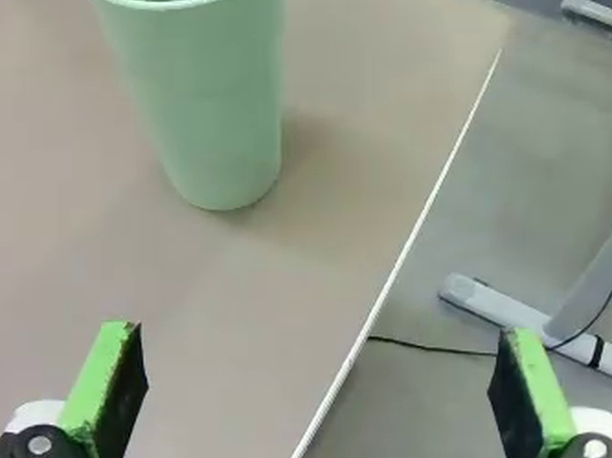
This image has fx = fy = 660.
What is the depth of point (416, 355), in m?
1.180
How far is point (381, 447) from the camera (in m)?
1.073
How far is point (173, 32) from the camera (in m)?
0.250
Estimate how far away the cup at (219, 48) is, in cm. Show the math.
Physical span: about 7.4 cm
Edges: (110, 45), (281, 50)
Apparent span = sqrt((281 - 110)^2 + (50 - 45)^2) = 171 px
Depth = focal length * physical span / apparent span = 660 * 7.4 / 171 = 28.6 cm
